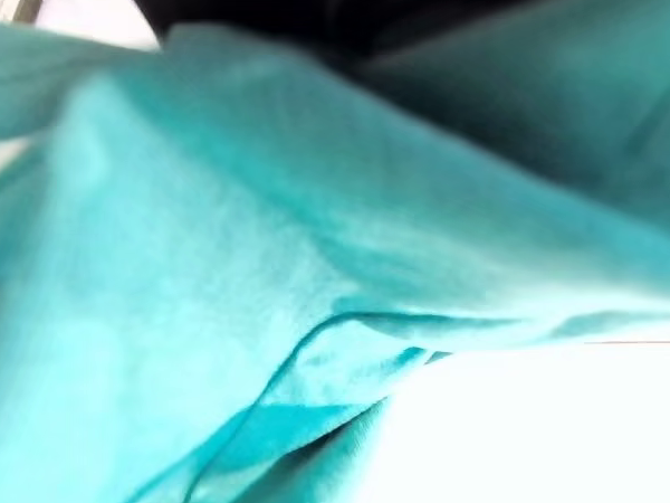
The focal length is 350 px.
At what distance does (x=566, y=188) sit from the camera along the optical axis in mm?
65

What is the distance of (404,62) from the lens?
66mm

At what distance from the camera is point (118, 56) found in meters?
0.07

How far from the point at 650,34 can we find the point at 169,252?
101mm

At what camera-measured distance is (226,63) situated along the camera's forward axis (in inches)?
2.68

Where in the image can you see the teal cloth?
[265,263]

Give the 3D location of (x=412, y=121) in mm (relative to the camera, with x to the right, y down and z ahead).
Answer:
(15, -24, 66)

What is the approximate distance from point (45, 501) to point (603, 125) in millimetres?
133

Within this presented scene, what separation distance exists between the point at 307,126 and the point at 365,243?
0.03 metres

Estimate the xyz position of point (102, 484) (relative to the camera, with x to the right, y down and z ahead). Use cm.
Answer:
(-5.5, 5.5, 8.1)

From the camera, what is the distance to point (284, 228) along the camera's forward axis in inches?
3.15

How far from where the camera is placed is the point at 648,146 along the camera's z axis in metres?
0.06

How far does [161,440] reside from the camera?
0.286ft

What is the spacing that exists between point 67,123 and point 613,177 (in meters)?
0.10

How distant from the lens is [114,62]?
72 millimetres
